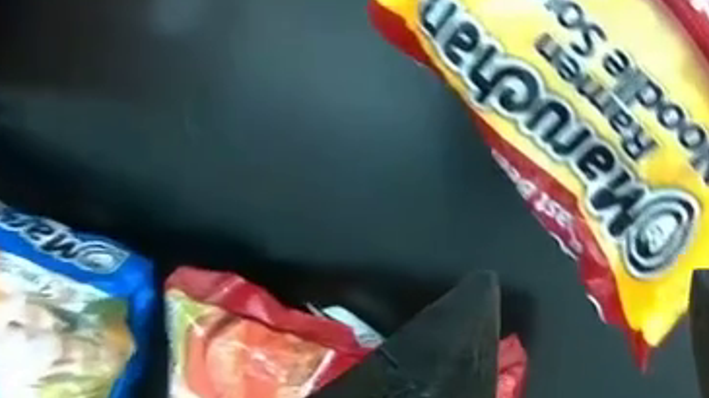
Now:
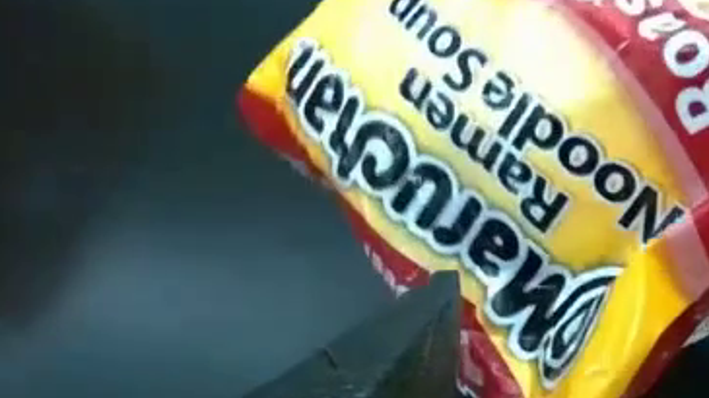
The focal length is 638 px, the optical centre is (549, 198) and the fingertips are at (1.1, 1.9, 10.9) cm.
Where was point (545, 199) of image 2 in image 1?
[640, 141]
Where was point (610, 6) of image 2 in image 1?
[704, 17]
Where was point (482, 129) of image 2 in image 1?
[602, 86]
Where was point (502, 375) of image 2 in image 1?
[596, 251]
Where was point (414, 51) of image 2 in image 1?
[544, 18]
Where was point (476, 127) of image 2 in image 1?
[598, 84]
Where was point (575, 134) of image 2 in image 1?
[671, 101]
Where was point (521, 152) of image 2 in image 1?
[629, 108]
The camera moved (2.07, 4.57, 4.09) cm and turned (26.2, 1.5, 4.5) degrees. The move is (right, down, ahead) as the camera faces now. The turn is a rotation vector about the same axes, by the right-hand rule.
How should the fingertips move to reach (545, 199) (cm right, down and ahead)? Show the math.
In image 1: (640, 141)
Lens distortion: small
Without the rotation = (640, 141) rotated by (-26.2, -1.5, -4.5) degrees = (635, 436)
Shift in y = 436 - 199 = 237 px
Pixels from centre = 436 - 198 = 238 px
Depth = (focal length * move down - pixels from centre * move ahead) / shift = (638 * 4.57 - 238 * 4.09) / 237 = (2915.66 - 973.42) / 237 = 1942.24 / 237 = 8.2 cm
Right of the camera = (x - centre x) * depth / focal length = (545 - 549) * 8.2 / 638 = -0.1 cm
Down from the camera = (y - centre y) * depth / focal length = (199 - 198) * 8.2 / 638 = 0.0 cm
From the fingertips = (right, down, depth) - fingertips = (-0.1, 0.0, 8.2) - (1.1, 1.9, 10.9) = (-1.2, -1.9, -2.7) cm
Is that point where the fingertips would close? no
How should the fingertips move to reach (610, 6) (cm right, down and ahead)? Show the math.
In image 1: (704, 17)
Lens distortion: small
Without the rotation = (704, 17) rotated by (-26.2, -1.5, -4.5) degrees = (680, 304)
Shift in y = 304 - 6 = 298 px
Pixels from centre = 304 - 198 = 106 px
Depth = (focal length * move down - pixels from centre * move ahead) / shift = (638 * 4.57 - 106 * 4.09) / 298 = (2915.66 - 433.54) / 298 = 2482.12 / 298 = 8.3 cm
Right of the camera = (x - centre x) * depth / focal length = (610 - 549) * 8.3 / 638 = 0.8 cm
Down from the camera = (y - centre y) * depth / focal length = (6 - 198) * 8.3 / 638 = -2.5 cm
From the fingertips = (right, down, depth) - fingertips = (0.8, -2.5, 8.3) - (1.1, 1.9, 10.9) = (-0.3, -4.4, -2.6) cm
Is that point where the fingertips would close? no
